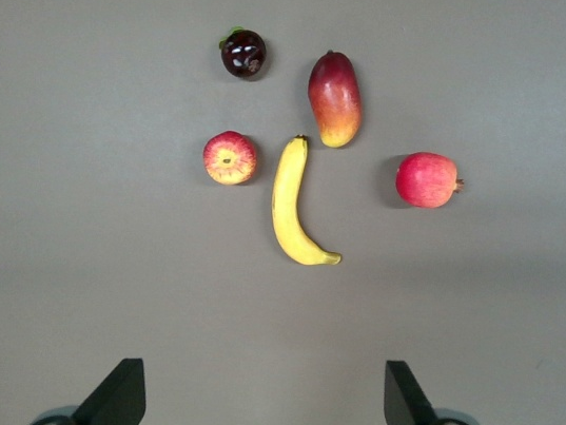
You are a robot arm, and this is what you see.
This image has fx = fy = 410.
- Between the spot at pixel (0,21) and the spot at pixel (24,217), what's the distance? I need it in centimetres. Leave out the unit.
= 29.2
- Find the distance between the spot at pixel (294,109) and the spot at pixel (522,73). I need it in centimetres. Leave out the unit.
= 31.5
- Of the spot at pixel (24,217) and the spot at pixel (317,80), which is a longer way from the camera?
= spot at pixel (24,217)
